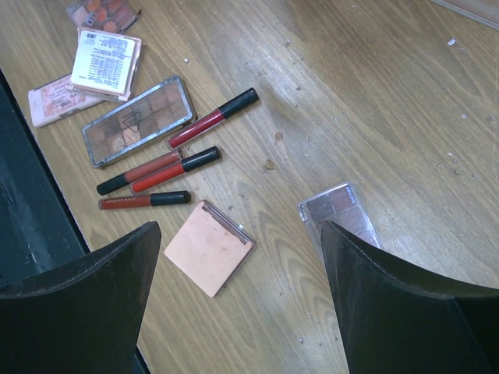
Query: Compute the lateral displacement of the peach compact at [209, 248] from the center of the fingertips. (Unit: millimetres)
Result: Left 33 millimeters
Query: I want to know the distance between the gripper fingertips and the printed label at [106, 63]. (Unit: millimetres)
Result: 276 millimeters
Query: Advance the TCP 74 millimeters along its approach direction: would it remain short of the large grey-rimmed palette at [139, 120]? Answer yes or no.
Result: Yes
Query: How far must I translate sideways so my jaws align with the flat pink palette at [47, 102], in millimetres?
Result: Left 231 millimeters
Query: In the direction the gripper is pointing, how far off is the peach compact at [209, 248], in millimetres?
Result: 63 millimeters
